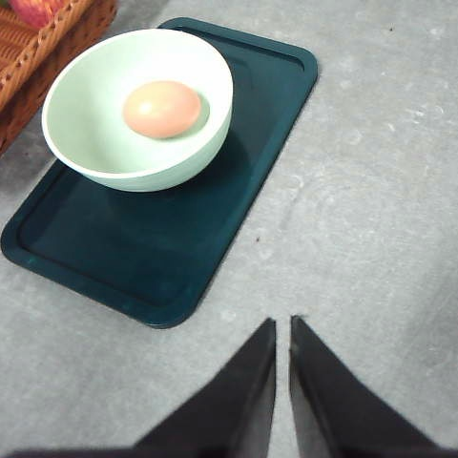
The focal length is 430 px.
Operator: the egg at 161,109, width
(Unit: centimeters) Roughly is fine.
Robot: 6 centimeters
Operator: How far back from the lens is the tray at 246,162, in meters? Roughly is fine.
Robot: It's roughly 0.34 meters from the lens.
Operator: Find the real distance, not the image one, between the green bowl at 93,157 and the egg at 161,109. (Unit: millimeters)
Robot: About 61 millimeters.
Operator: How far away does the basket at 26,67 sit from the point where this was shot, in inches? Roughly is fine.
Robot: 12 inches, roughly.
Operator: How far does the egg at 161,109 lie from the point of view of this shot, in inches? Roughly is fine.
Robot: Somewhere near 13 inches.
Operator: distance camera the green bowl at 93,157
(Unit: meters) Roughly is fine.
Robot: Roughly 0.32 meters.
